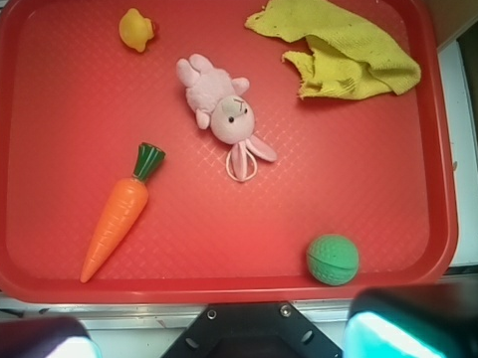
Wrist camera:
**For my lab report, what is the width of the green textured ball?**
41 mm

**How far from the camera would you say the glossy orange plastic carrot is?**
269 mm

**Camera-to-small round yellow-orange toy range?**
281 mm

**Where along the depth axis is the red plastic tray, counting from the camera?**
293 mm

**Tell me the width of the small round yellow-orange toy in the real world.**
31 mm

